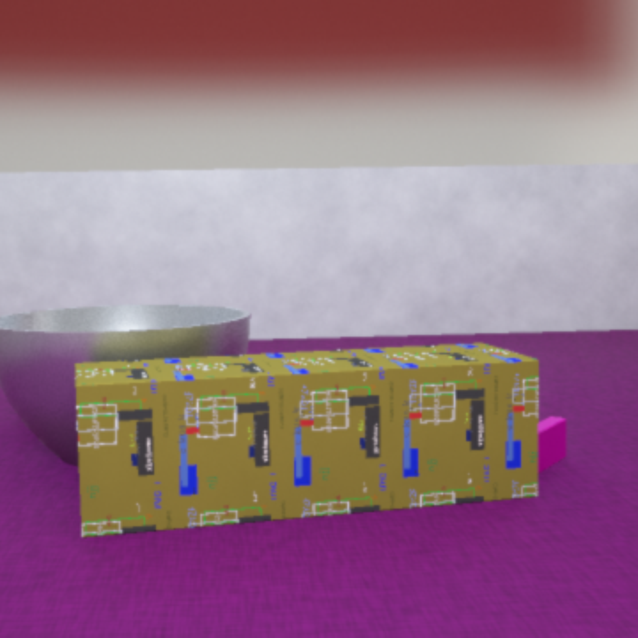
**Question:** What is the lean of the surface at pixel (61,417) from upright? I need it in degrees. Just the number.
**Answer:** 29

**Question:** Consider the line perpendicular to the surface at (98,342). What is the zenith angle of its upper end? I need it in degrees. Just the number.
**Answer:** 87

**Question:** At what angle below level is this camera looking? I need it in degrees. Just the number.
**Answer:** 6

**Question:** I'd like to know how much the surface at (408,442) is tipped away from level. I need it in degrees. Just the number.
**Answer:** 90

